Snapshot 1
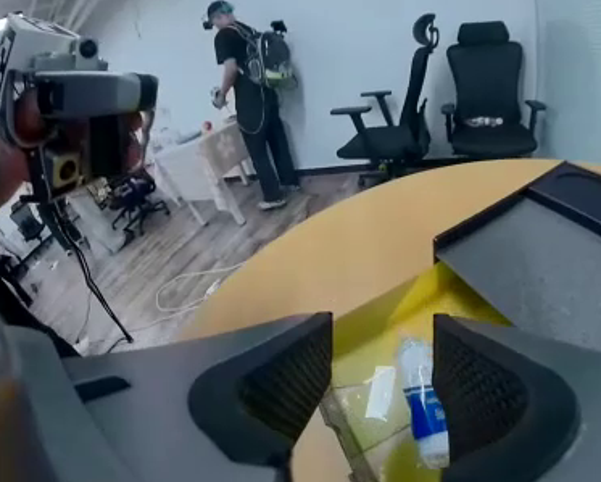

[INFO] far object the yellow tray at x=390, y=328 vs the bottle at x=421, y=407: The yellow tray.
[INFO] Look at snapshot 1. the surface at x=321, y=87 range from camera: 176.1 cm.
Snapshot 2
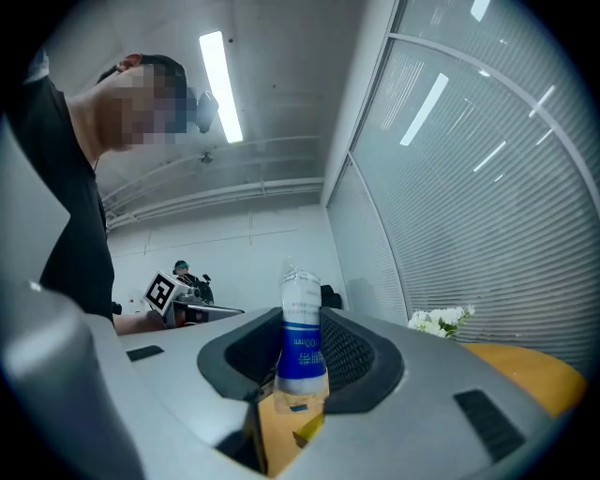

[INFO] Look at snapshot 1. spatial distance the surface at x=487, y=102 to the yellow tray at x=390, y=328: 173.2 cm.
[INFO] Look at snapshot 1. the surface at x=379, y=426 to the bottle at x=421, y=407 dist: 4.4 cm.
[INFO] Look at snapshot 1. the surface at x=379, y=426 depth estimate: 16.6 cm.
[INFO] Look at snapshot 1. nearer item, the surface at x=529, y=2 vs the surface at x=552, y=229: The surface at x=552, y=229.
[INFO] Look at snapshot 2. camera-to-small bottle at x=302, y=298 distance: 10.4 cm.
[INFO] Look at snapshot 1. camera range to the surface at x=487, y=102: 111.2 cm.
